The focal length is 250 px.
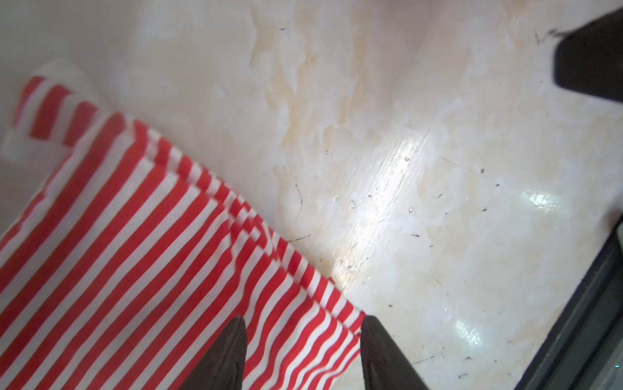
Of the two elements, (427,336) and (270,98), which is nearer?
(270,98)

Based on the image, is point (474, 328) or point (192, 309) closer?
point (192, 309)

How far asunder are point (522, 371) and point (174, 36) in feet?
1.095

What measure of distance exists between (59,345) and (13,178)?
89mm

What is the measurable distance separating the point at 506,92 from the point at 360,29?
10.2 centimetres

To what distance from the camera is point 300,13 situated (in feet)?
0.447

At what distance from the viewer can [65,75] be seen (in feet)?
0.400

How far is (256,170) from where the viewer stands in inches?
5.76

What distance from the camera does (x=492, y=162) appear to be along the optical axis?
17.2cm

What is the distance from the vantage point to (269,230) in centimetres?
15.1

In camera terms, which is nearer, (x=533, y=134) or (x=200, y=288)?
(x=200, y=288)

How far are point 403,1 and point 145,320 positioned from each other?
227 mm

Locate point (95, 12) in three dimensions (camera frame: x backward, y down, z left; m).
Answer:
(-0.120, -0.086, 0.110)

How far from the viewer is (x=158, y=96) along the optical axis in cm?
13.1

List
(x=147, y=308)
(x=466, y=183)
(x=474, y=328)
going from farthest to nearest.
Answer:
(x=474, y=328) > (x=466, y=183) > (x=147, y=308)

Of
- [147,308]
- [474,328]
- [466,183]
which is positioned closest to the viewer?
[147,308]

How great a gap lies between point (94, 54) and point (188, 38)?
0.048 m

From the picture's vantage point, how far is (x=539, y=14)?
16.0 cm

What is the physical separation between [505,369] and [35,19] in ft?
1.222

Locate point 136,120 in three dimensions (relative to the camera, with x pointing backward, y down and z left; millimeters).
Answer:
(-127, -37, 94)

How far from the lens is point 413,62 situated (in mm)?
152

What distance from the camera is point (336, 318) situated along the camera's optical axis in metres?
0.158

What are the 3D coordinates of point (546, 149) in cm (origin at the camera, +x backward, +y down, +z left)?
(-17.7, -2.9, -16.0)
